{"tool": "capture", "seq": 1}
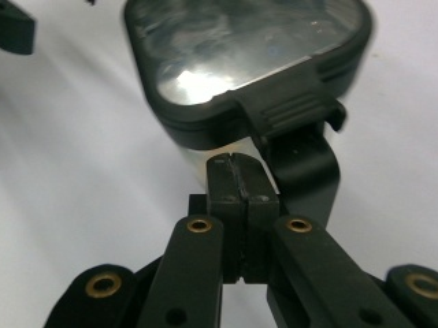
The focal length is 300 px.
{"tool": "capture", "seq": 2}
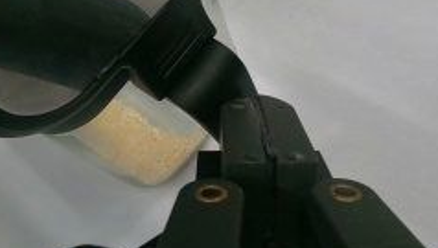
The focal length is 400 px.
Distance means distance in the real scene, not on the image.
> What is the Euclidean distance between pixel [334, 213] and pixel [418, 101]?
about 10.6 cm
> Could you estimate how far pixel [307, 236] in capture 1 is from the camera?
about 6.7 cm
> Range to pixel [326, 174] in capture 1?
about 9.1 cm
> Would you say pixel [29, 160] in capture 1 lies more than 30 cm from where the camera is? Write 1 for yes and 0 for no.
0
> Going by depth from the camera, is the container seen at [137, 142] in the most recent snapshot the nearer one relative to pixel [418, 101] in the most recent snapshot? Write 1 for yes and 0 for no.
0
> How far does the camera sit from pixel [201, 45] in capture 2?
about 9.4 cm
